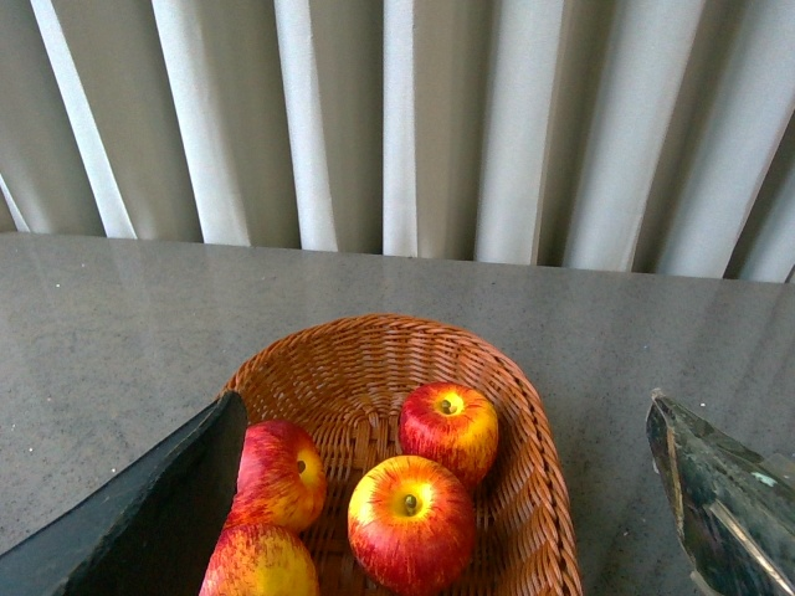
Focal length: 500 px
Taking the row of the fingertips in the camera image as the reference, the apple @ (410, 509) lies below it.
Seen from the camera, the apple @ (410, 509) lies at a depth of 27.0 cm.
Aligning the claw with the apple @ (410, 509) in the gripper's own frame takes 0.1 cm left and 16.3 cm down.
